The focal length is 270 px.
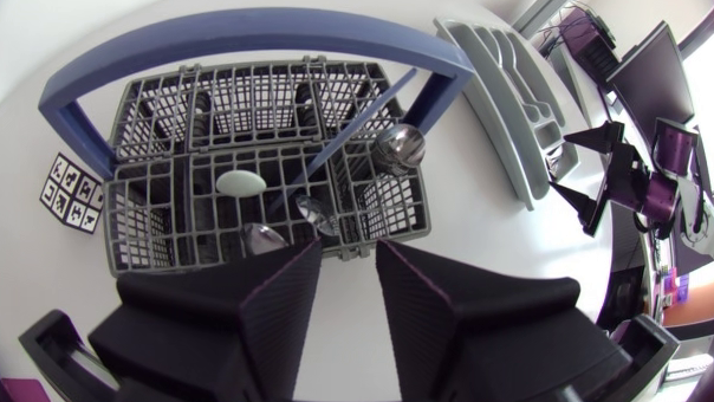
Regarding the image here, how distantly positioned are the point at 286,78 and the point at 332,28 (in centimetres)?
12.4

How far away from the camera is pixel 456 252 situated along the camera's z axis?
12.59 inches

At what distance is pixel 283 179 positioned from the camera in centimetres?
15.6

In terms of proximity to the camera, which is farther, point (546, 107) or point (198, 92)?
point (546, 107)

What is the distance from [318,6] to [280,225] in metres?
0.414

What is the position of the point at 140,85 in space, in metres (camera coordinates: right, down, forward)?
(-0.166, -0.084, 0.140)

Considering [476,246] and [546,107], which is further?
[546,107]

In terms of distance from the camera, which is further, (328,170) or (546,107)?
(546,107)

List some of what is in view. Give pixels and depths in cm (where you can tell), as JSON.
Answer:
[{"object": "basket", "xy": [160, 226]}, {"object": "blue-handled utensil", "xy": [368, 114], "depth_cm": 13.2}]

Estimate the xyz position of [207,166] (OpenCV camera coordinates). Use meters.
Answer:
(-0.092, -0.020, 0.145)

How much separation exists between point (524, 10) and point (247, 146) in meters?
1.416

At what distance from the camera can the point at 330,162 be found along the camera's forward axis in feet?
0.557

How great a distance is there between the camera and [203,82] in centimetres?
16.6

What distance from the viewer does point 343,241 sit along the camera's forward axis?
6.33 inches

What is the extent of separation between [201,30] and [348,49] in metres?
0.051

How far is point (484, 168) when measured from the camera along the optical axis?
37.2 centimetres

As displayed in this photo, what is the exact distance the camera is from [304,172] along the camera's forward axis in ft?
0.527

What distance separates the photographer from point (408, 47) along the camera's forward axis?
0.090 m
